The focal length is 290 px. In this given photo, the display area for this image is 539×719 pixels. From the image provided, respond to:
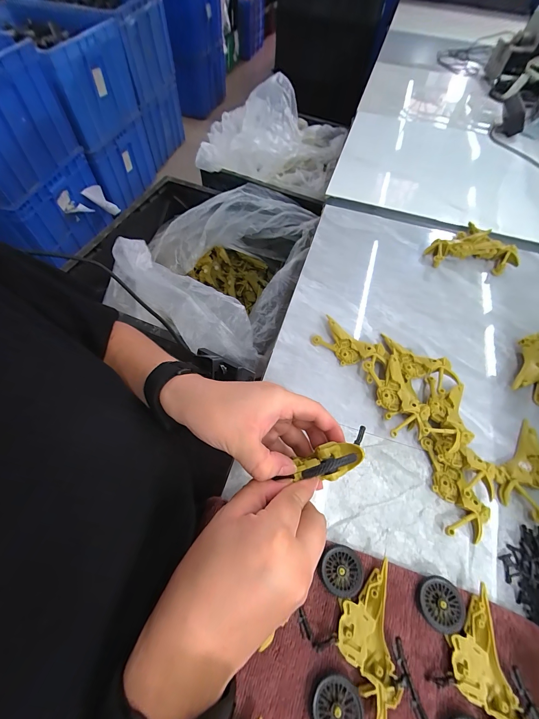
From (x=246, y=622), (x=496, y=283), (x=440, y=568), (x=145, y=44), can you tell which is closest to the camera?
(x=246, y=622)

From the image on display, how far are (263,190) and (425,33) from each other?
110.1cm

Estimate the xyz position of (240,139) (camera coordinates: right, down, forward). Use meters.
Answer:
(-0.073, -0.562, 0.740)

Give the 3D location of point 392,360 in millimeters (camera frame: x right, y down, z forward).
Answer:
(150, 1, 352)

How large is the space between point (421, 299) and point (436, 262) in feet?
0.257

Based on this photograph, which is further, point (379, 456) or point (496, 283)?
point (496, 283)

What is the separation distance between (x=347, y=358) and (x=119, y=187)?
5.537 ft

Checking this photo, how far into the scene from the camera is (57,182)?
1218 mm

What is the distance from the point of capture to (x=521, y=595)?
26.1 cm

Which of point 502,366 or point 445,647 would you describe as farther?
point 502,366

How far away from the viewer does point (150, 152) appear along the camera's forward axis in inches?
65.75

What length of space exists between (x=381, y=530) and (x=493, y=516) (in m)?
0.117

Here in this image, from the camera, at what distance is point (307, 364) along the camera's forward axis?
14.59 inches

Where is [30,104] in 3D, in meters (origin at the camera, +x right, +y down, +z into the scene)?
(-0.873, -0.932, 1.058)

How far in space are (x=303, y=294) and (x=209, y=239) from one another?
43.3cm

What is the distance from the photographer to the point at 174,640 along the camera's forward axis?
146 mm

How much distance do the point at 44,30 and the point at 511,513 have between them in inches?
89.22

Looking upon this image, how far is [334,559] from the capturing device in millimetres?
261

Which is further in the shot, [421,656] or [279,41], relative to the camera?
[279,41]

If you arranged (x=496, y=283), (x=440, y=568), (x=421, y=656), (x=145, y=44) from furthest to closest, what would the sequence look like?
1. (x=145, y=44)
2. (x=496, y=283)
3. (x=440, y=568)
4. (x=421, y=656)

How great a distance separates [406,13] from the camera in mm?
1203

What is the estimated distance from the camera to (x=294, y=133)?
0.756 m

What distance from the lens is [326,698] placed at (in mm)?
218
